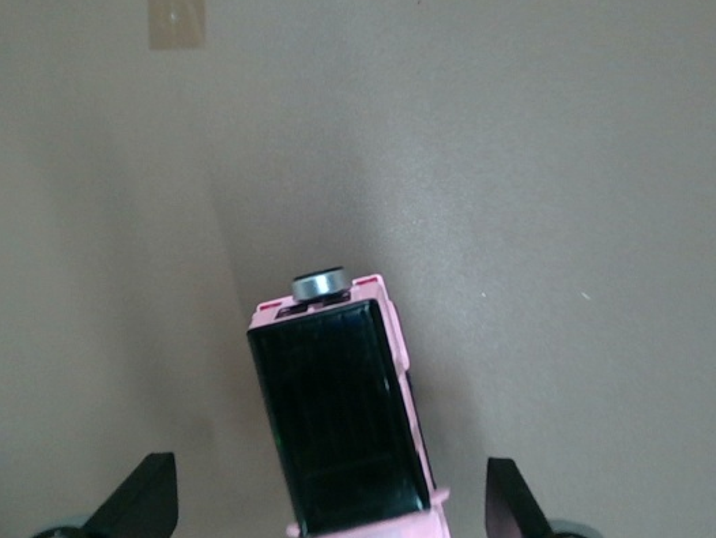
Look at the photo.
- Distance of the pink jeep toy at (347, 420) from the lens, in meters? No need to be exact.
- around 0.16 m
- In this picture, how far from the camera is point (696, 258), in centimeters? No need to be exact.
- around 21 cm
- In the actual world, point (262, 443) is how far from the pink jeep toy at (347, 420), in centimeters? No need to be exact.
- around 7 cm
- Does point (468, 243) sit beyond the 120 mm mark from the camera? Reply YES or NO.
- YES
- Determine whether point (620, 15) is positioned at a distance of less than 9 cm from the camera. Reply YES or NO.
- NO
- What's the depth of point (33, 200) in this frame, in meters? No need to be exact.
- around 0.21 m
